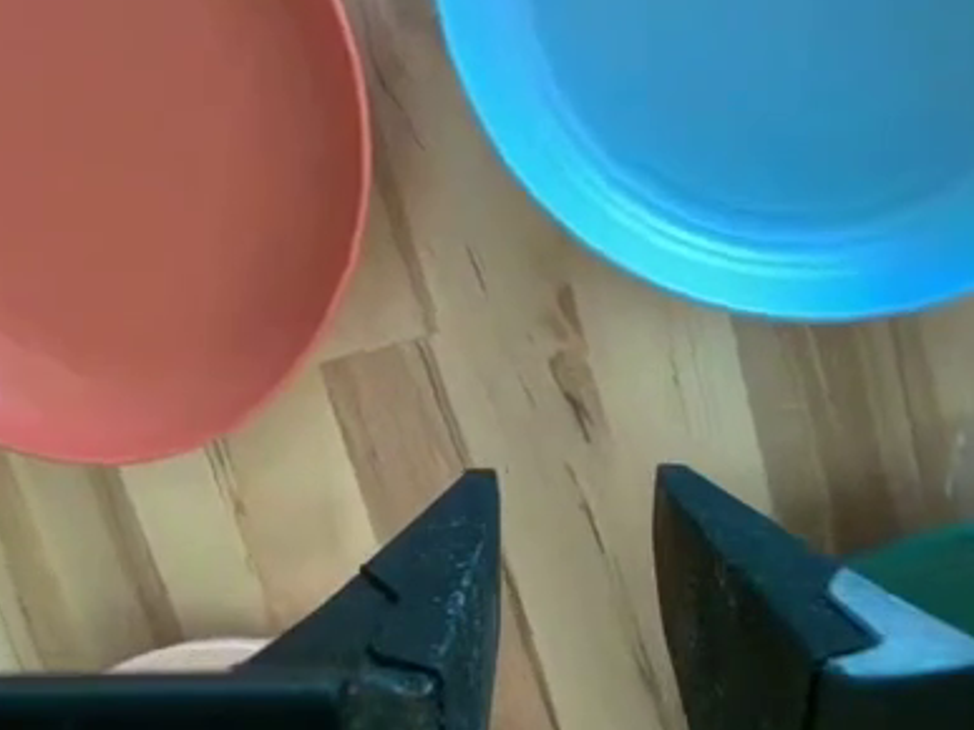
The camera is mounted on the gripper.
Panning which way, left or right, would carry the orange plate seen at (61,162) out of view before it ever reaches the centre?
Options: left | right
right
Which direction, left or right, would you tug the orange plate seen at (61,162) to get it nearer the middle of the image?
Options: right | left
right
